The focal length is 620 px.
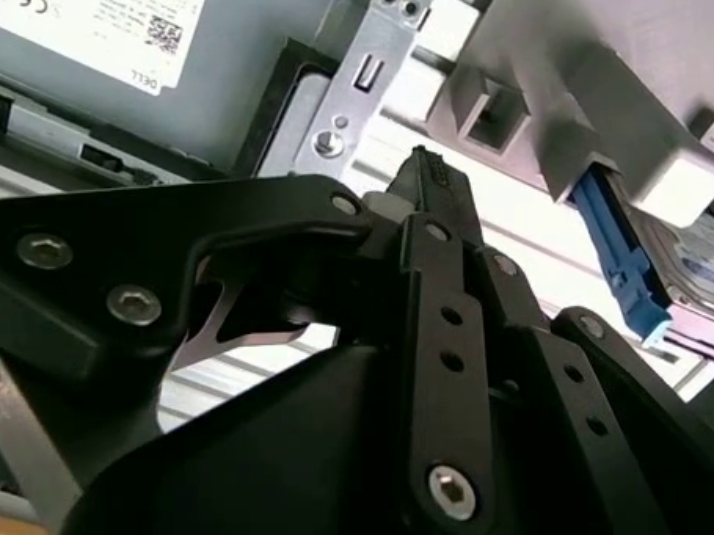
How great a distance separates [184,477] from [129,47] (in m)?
0.17

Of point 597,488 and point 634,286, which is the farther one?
point 634,286

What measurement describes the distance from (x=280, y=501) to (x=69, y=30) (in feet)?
0.59

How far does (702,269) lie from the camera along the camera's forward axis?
27.6cm

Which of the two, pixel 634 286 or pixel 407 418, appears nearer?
pixel 407 418

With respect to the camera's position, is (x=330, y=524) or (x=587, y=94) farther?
(x=587, y=94)

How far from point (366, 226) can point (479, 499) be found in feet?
0.19

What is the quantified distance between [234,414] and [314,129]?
0.14 metres

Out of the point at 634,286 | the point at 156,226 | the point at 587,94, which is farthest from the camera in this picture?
the point at 587,94

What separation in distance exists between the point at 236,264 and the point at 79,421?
0.113ft

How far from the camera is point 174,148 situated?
213mm

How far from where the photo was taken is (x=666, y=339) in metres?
0.26

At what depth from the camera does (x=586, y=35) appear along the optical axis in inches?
12.77

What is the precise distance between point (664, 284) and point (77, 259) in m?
0.23

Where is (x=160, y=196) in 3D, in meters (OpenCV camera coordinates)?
(-0.030, -0.011, 0.096)

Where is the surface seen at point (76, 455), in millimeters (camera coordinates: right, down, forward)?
(-31, 20, 70)

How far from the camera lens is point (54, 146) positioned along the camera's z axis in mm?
206

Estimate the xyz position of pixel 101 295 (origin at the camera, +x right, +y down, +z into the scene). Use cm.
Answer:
(-3.0, 0.3, 7.6)

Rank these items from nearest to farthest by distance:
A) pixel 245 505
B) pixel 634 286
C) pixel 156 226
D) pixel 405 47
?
pixel 245 505
pixel 156 226
pixel 405 47
pixel 634 286

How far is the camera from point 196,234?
0.09 metres

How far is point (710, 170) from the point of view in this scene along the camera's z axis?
21.8 cm

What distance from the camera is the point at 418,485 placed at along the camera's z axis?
0.06 metres

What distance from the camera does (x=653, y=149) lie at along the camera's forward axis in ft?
0.75
